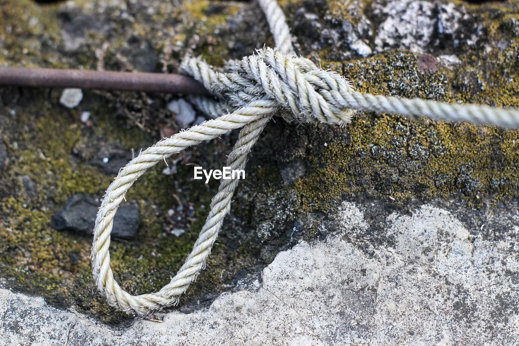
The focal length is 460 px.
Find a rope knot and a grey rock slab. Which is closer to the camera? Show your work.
Rope knot: pixel (280, 87), depth ≈ 25.4 cm
Grey rock slab: pixel (87, 214), depth ≈ 31.0 cm
Compare the depths: 25.4 < 31.0
Closer to the camera: rope knot
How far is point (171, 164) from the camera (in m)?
0.325
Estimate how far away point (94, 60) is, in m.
0.357
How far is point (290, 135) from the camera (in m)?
0.292
